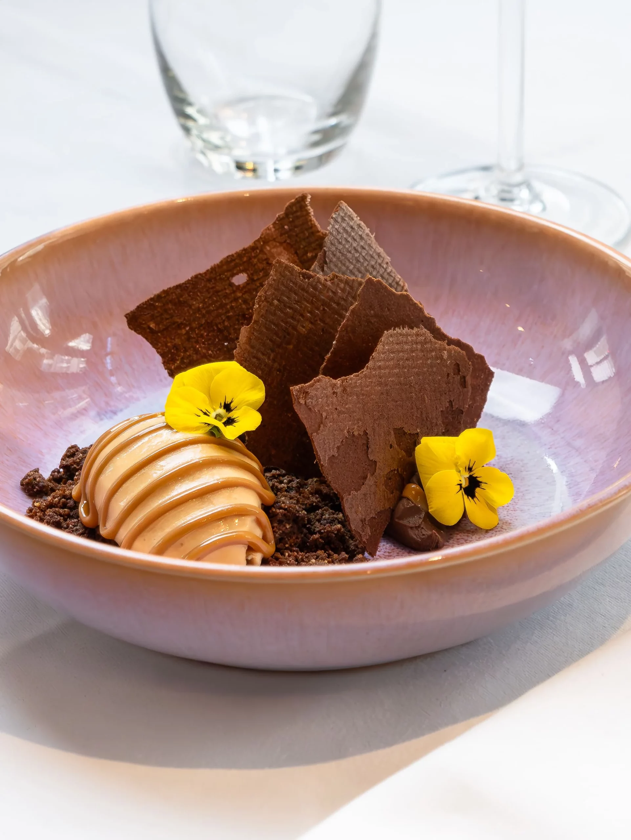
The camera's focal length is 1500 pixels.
Can you estimate how long the glass tumbler base at (263, 165) is? No need to be exact. Reply in plain English.
Around 6 cm, longest side.
In the real world, how wide is the chocolate tuile shard at (382, 422)? No need to be exact. Reply in plain English.
I'd estimate 5 cm.
I'm wondering how far the caramel ice cream quenelle at (176, 494) is from the glass tumbler base at (263, 165). No need to be exact. Reply in plain English.
Around 30 cm, point to point.
Ignore everything else; how wide is the yellow pansy flower at (215, 401)? No need to be exact. Reply in plain English.
Around 3 cm, I'd say.
Is the yellow pansy flower at (215, 401) or the glass tumbler base at (263, 165) the nearer one? Reply in plain English.
The yellow pansy flower is nearer the lens.
